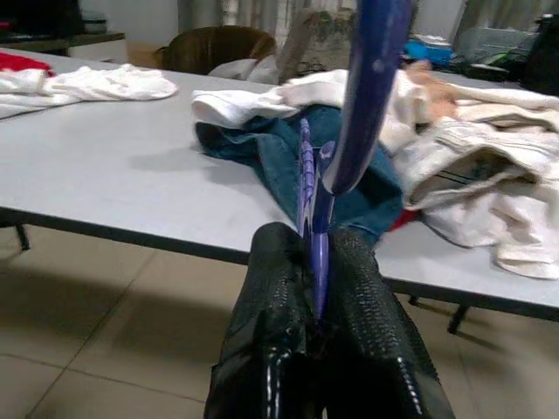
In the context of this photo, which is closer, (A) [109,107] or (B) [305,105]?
(B) [305,105]

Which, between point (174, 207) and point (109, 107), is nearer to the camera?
point (174, 207)

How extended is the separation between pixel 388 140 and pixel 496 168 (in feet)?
0.322

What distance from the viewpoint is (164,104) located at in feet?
2.145

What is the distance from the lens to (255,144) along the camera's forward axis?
15.75 inches

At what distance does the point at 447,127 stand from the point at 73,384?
103.0 centimetres

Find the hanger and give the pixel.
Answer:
[348,131]

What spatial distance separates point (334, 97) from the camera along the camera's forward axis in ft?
1.229

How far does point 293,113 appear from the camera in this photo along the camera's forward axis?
40.5 centimetres

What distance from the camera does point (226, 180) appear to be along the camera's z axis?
1.276 feet

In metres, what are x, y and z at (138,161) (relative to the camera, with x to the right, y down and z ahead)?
(-0.173, -0.059, 0.425)

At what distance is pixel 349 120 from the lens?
0.053 metres

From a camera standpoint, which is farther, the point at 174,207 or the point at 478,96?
the point at 478,96

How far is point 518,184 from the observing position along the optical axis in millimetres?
336

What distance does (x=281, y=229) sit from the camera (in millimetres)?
84

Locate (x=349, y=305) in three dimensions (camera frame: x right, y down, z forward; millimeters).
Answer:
(12, 17, 62)

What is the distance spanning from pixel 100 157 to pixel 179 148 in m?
0.096

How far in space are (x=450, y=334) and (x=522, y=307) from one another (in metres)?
0.917
